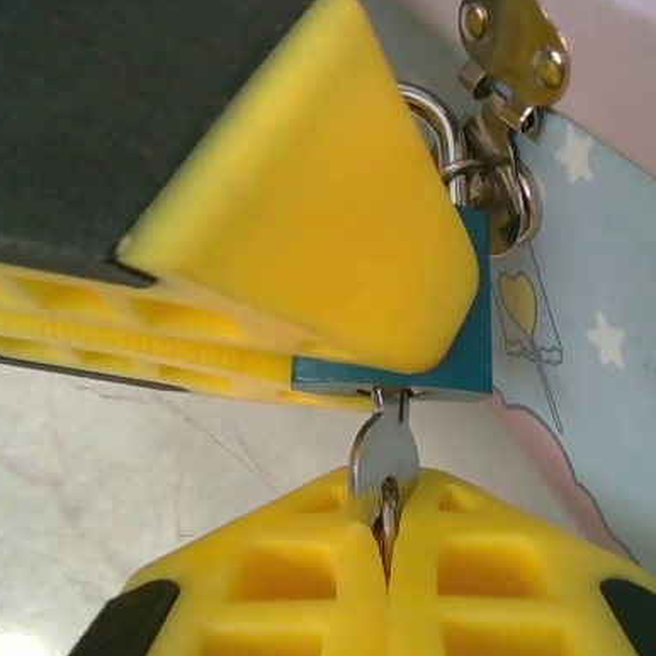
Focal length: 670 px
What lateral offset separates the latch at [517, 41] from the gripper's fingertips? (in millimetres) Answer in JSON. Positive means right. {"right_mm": 17}
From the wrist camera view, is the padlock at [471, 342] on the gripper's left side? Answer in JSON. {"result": false}
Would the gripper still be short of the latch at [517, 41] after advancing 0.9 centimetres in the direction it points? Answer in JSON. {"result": true}
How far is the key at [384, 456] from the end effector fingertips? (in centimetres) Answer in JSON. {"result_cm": 1.5}
